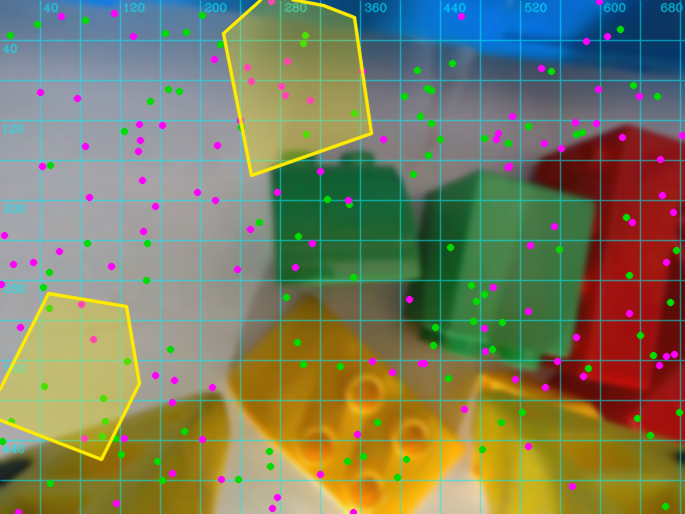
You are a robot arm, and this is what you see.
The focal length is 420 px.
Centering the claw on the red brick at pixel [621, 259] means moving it 0.066 m right and 0.027 m up.
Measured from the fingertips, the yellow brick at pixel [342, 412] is 0.008 m away.
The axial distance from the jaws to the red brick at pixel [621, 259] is 0.023 m.
